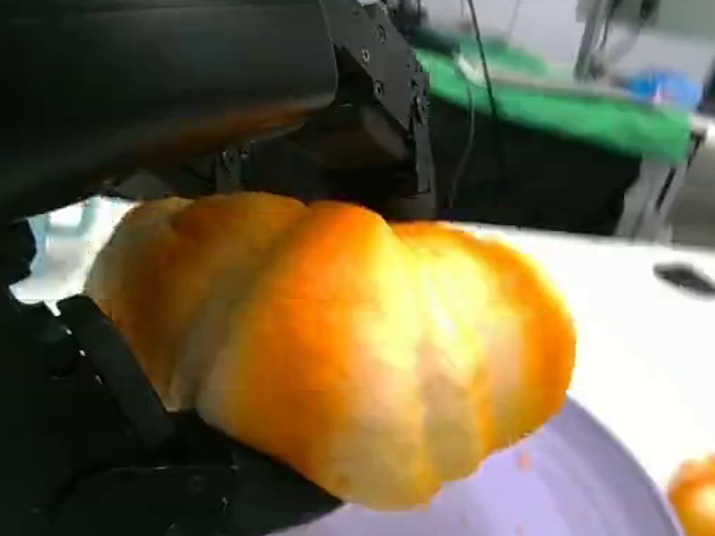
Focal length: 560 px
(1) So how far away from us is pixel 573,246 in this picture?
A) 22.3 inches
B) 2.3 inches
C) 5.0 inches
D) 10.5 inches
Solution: A
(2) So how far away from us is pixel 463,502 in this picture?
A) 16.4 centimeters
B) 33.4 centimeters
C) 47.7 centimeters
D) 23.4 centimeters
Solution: D
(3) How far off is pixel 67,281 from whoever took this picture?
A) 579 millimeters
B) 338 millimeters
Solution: B
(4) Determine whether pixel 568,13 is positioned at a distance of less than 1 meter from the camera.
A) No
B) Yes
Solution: A
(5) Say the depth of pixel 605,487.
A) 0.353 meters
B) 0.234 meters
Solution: B
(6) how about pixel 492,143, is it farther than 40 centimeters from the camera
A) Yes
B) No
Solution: A
